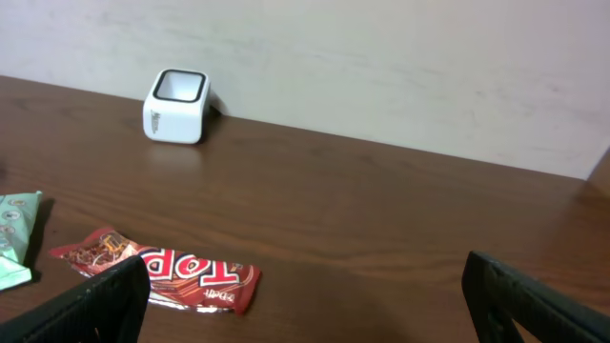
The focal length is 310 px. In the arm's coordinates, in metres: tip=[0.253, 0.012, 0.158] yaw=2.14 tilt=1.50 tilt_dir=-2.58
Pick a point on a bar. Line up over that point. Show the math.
Bar: at (163, 272)
Going straight down, the gripper lands: below the image
Gap right in the image: about -0.102 m
Gap up in the image: about 0.121 m
Image right, in the arm's axes = (cos(yaw), sin(yaw)) = (cos(2.14), sin(2.14)) = (-0.539, 0.842)
Image up, in the arm's axes = (-sin(yaw), cos(yaw)) = (-0.842, -0.539)
Move = gap right * image right + gap up * image up = -0.102 * (-0.539, 0.842) + 0.121 * (-0.842, -0.539) = (-0.047, -0.151) m
Target = tip + move = (0.253, 0.012) + (-0.047, -0.151) = (0.206, -0.139) m
Distance to move = sqrt((-0.047)^2 + (-0.151)^2) = 0.158 m
Lined up already (within 0.02 m)? 0.158 >= 0.02, so no
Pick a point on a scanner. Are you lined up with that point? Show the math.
Scanner: at (176, 105)
Going straight down, the gripper lands: below the image
Gap right in the image: about -0.179 m
Gap up in the image: about 0.379 m
Image right, in the arm's axes = (cos(yaw), sin(yaw)) = (cos(2.14), sin(2.14)) = (-0.539, 0.842)
Image up, in the arm's axes = (-sin(yaw), cos(yaw)) = (-0.842, -0.539)
Move = gap right * image right + gap up * image up = -0.179 * (-0.539, 0.842) + 0.379 * (-0.842, -0.539) = (-0.223, -0.355) m
Target = tip + move = (0.253, 0.012) + (-0.223, -0.355) = (0.030, -0.343) m
Distance to move = sqrt((-0.223)^2 + (-0.355)^2) = 0.419 m
Lined up (within 0.02 m)? 0.419 >= 0.02, so no
